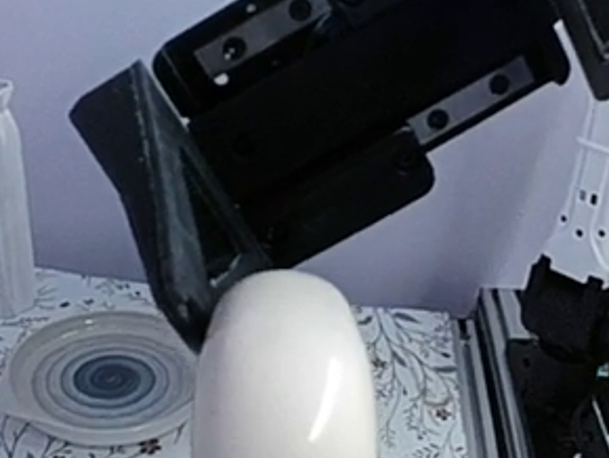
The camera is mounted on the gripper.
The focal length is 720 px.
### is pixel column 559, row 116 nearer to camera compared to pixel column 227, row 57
No

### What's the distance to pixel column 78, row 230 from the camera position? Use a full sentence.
From the viewpoint of this photo, pixel column 78, row 230 is 83.6cm away.

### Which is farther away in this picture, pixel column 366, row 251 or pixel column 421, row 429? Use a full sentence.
Of pixel column 366, row 251 and pixel column 421, row 429, the one farther from the camera is pixel column 366, row 251.

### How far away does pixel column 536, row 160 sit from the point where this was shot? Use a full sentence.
Looking through the camera, pixel column 536, row 160 is about 74.5cm away.

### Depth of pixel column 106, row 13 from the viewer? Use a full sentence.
Seen from the camera, pixel column 106, row 13 lies at a depth of 72.5cm.

